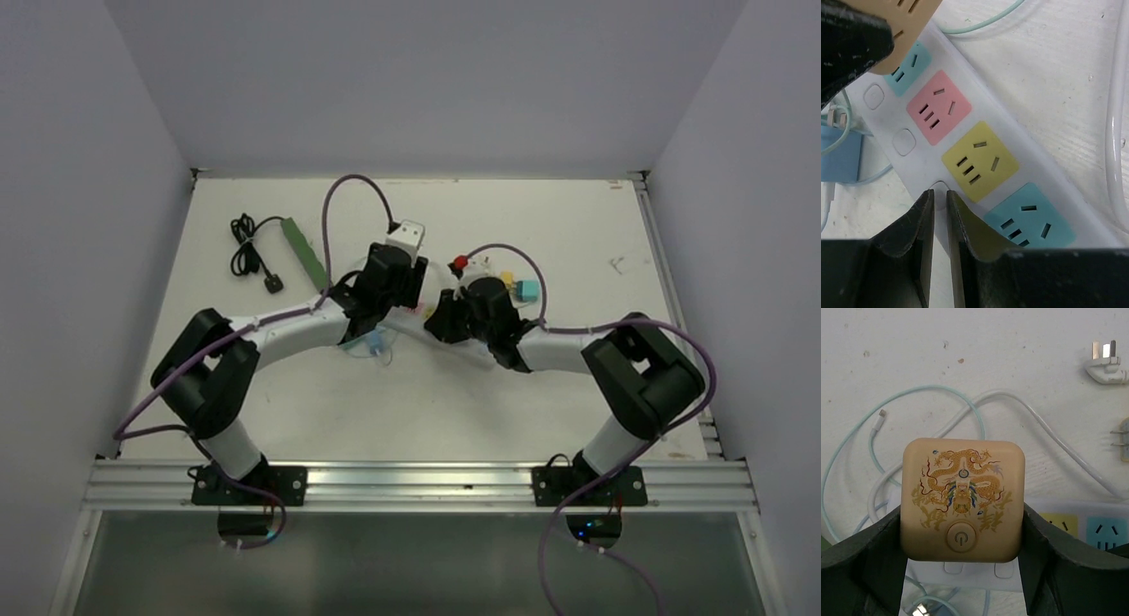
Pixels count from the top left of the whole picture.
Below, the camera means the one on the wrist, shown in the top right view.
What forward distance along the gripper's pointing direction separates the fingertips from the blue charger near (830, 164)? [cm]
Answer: Estimated 4.7 centimetres.
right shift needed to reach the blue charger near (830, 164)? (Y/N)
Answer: N
